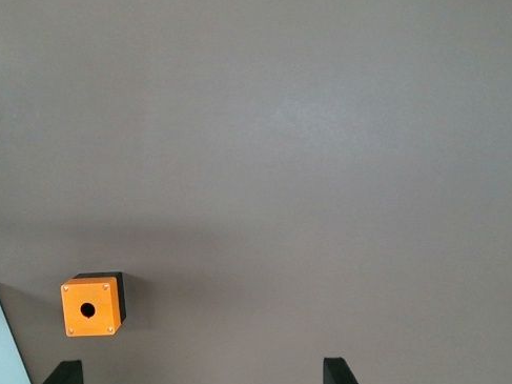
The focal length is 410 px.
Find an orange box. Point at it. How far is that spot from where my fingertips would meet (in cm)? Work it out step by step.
Where the fingertips would meet: pixel (203, 364), depth ≈ 16.4 cm
Orange box: pixel (94, 296), depth ≈ 58.2 cm
Forward = object depth - fingertip depth = 58.2 - 16.4 = 41.8 cm
Right of the fingertips ≈ -18.5 cm
Down from the fingertips ≈ 5.5 cm
Total distance = √(forward² + right² + down²) = √(41.8² + (-18.5)² + 5.5²) = 46.0 cm
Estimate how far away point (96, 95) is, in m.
0.602
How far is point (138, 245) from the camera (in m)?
0.632
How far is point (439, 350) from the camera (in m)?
0.640
